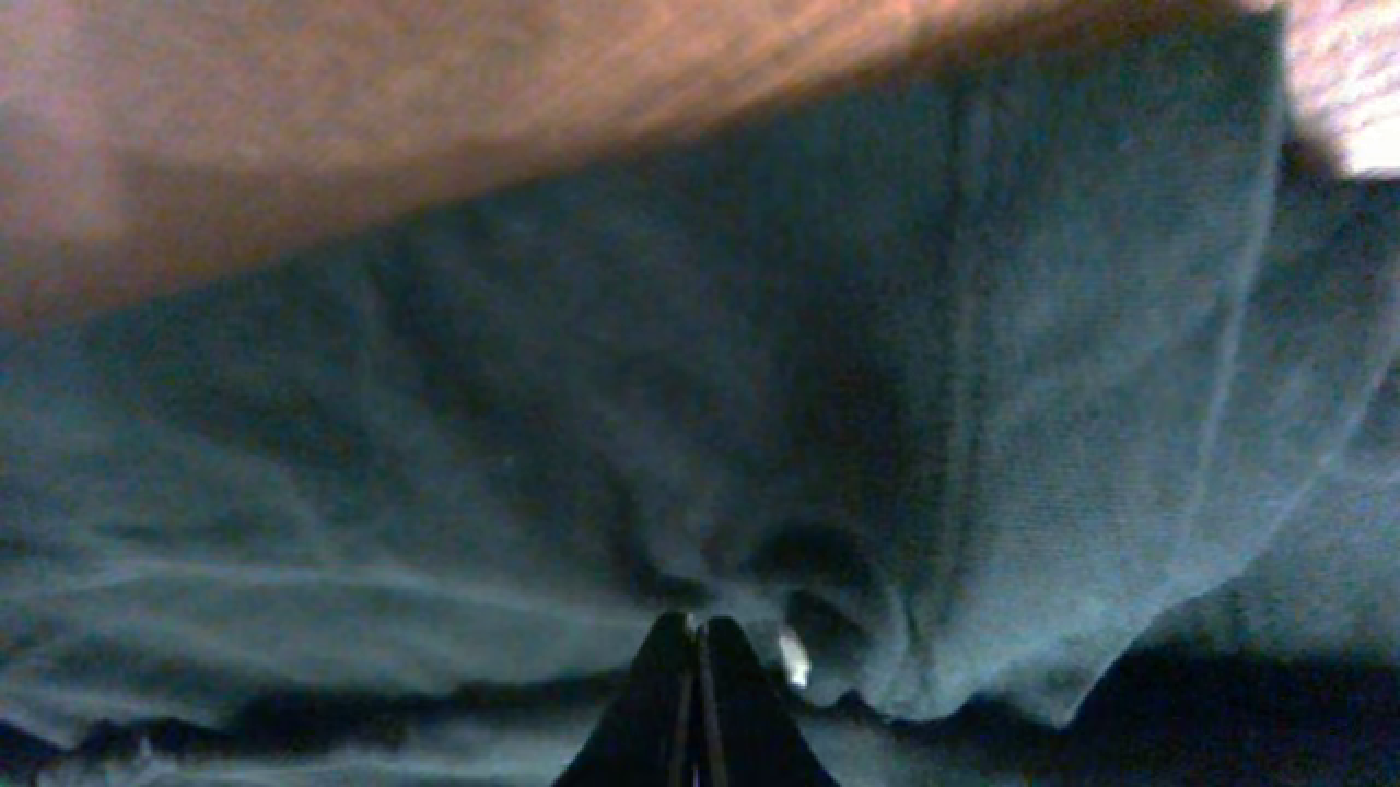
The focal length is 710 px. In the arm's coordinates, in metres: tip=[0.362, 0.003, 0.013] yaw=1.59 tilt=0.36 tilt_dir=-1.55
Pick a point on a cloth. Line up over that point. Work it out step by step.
Cloth: at (902, 374)
Where the gripper would land: (746, 546)
Gap right in the picture ~ 0.021 m
Gap up in the picture ~ 0.033 m
Picture right, in the arm's axes = (cos(yaw), sin(yaw)) = (cos(1.59), sin(1.59)) = (-0.019, 1.000)
Picture up, in the arm's axes = (-sin(yaw), cos(yaw)) = (-1.000, -0.019)
Move = gap right * picture right + gap up * picture up = 0.021 * (-0.019, 1.000) + 0.033 * (-1.000, -0.019) = (-0.033, 0.020) m
Target = tip + move = (0.362, 0.003) + (-0.033, 0.020) = (0.329, 0.023) m
Length of the move = sqrt((-0.033)**2 + 0.020**2) = 0.039 m
Lined up before the move (within 0.02 m)? 0.039 >= 0.02, so no
